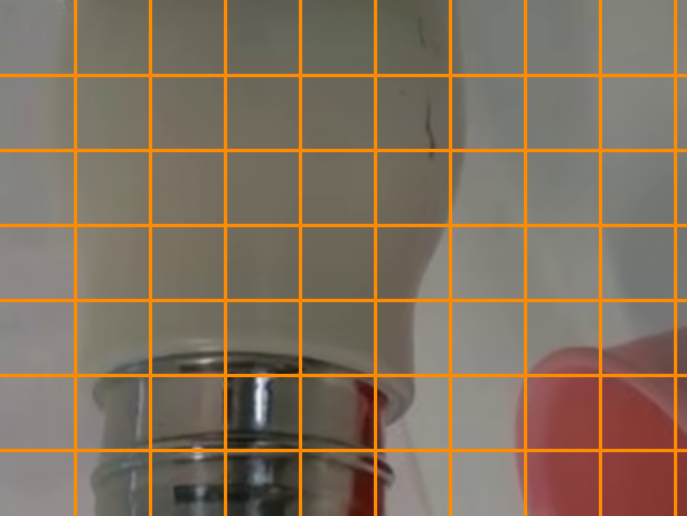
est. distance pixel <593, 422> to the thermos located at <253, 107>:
89 millimeters.
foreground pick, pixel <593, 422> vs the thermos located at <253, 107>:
The thermos located at <253, 107>.
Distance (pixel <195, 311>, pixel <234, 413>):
13 millimeters.
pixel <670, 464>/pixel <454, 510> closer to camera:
Pixel <670, 464>.
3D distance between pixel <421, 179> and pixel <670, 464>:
84 millimeters.
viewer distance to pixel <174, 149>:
119 millimeters.
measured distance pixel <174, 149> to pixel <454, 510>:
372 millimeters.
